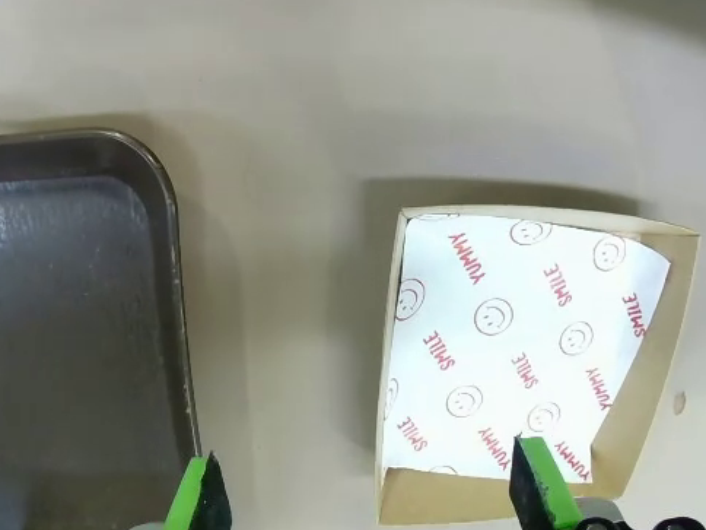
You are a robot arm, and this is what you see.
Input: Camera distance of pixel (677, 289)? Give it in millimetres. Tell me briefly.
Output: Around 204 millimeters.
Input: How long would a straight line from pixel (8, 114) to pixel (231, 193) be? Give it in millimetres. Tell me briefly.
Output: approx 106 millimeters
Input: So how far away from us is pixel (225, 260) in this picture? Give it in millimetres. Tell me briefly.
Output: About 209 millimeters from the camera.
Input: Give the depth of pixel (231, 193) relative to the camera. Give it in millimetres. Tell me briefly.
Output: 201 millimeters.
